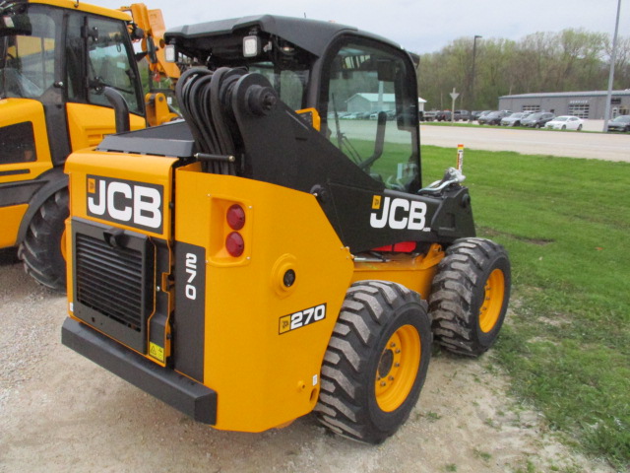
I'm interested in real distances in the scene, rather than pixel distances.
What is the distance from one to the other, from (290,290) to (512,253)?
5.17 metres

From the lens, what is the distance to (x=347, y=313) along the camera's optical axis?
2857 mm

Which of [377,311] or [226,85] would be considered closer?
[226,85]

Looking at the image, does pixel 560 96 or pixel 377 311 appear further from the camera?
pixel 560 96

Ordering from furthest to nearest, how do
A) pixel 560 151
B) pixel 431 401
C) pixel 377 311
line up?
1. pixel 560 151
2. pixel 431 401
3. pixel 377 311

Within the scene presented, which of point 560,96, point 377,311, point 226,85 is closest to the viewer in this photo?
point 226,85

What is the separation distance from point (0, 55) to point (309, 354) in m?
4.78

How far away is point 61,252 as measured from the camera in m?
5.31

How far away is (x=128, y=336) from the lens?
9.26 ft

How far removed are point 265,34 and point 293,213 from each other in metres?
1.11

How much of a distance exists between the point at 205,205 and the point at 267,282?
0.44 metres

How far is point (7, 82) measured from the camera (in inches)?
213

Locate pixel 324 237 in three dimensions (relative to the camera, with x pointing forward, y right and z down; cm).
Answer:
(270, 5, 1)

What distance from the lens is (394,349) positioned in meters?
3.18

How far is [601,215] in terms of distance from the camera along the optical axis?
9.31m

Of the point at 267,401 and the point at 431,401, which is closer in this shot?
the point at 267,401

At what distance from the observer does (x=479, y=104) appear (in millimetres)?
71500

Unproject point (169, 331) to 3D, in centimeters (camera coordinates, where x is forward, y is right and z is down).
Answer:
(265, -71, 46)

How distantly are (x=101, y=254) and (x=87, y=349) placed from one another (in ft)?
1.78

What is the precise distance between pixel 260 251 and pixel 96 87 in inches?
169

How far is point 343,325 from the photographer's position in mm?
2842

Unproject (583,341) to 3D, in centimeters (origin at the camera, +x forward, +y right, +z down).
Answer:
(451, 222, 87)

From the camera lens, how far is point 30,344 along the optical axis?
4297mm
